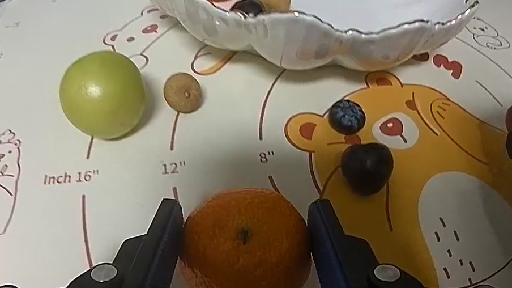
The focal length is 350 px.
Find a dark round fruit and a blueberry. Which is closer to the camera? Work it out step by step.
Dark round fruit: pixel (366, 168), depth ≈ 15.9 cm
Blueberry: pixel (346, 114), depth ≈ 19.1 cm
Compare the depths: 15.9 < 19.1
Closer to the camera: dark round fruit
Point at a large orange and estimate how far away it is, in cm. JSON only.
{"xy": [246, 253], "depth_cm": 9.8}
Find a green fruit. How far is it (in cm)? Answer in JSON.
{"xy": [102, 102], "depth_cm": 16.4}
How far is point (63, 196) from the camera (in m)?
0.165
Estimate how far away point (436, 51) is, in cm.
25.9
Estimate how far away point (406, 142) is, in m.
0.194
